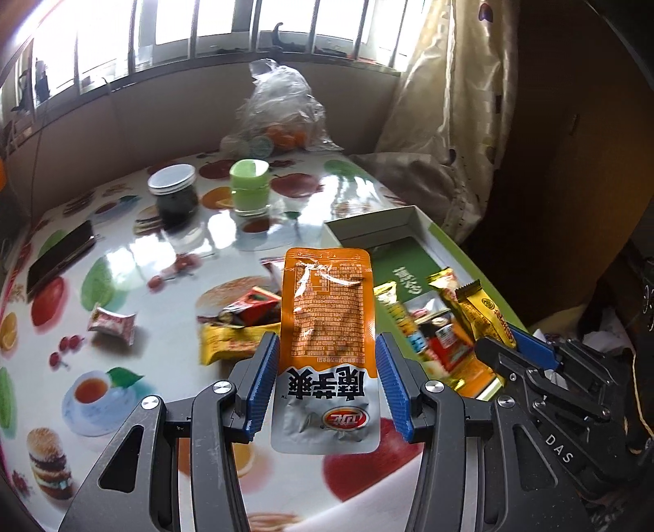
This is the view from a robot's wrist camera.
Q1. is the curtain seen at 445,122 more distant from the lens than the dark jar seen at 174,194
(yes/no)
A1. yes

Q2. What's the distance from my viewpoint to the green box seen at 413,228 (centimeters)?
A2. 34.2

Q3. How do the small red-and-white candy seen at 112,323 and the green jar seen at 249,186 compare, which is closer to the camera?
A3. small red-and-white candy

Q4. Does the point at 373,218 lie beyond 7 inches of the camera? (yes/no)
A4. yes

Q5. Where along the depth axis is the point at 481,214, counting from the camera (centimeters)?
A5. 59.2

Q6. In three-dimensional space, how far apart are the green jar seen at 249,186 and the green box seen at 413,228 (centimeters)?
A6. 23.2

